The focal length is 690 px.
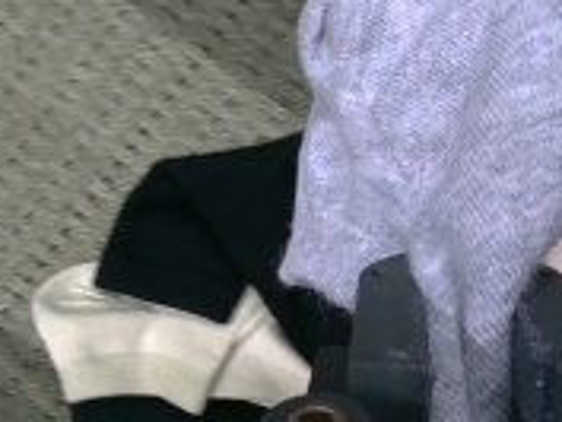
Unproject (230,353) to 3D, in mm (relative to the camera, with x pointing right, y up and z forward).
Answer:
(-21, -61, 299)

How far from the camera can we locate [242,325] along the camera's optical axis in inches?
11.83

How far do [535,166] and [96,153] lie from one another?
0.975 feet

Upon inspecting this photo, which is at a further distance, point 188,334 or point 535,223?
point 188,334

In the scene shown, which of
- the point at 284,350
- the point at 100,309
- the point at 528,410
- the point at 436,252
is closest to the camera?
the point at 528,410

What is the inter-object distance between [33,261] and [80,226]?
2.9cm

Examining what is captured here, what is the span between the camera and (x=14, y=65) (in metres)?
0.388

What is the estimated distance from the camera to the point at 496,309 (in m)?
0.091

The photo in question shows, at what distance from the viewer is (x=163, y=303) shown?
1.021 feet

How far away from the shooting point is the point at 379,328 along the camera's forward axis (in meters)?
0.086

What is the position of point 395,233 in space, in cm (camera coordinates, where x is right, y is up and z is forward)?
(2.1, -0.4, 12.2)

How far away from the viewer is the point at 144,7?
38.0 centimetres

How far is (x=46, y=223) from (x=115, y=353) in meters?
0.088

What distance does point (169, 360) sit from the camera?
0.306 meters

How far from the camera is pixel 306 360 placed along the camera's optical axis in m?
0.281

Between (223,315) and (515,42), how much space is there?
0.709 feet

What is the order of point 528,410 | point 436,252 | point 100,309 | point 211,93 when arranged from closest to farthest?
point 528,410 → point 436,252 → point 100,309 → point 211,93

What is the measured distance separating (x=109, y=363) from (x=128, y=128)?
121mm

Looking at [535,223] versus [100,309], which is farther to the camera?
[100,309]

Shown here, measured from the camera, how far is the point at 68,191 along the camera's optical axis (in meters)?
0.365

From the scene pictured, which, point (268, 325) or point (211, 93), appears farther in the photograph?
point (211, 93)

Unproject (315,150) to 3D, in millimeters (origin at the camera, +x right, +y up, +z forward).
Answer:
(7, 12, 140)
